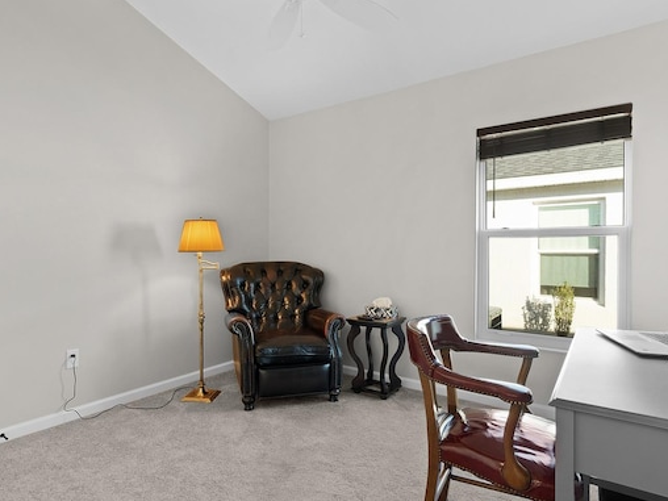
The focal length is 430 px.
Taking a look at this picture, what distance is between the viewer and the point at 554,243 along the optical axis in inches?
123

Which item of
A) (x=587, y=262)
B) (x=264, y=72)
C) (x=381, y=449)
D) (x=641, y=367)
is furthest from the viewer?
(x=264, y=72)

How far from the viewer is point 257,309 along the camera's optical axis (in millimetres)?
3696

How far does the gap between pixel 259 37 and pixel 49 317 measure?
101 inches

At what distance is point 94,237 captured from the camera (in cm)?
299

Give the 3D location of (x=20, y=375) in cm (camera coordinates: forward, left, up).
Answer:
(258, 201, -80)

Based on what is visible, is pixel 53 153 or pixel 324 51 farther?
pixel 324 51

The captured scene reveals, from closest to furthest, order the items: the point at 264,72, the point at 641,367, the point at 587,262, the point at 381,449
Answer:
the point at 641,367 < the point at 381,449 < the point at 587,262 < the point at 264,72

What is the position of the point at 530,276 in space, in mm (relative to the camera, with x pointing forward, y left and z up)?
(3226, -1418, -193)

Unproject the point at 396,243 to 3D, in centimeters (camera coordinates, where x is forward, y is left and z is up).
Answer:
(372, -52, 5)

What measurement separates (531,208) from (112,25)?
3.36m

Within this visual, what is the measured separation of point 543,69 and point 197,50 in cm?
268

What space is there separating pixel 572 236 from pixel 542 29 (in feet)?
4.46

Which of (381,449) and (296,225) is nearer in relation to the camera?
(381,449)

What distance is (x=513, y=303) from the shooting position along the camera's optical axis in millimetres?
3291

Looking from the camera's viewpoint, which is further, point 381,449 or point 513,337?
point 513,337

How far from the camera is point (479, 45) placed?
309 cm

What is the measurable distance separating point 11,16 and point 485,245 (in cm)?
356

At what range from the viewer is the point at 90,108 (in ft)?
9.75

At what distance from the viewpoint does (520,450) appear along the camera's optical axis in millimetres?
1486

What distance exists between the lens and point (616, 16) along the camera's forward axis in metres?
2.70

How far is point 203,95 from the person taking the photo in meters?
3.79

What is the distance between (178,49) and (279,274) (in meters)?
2.11
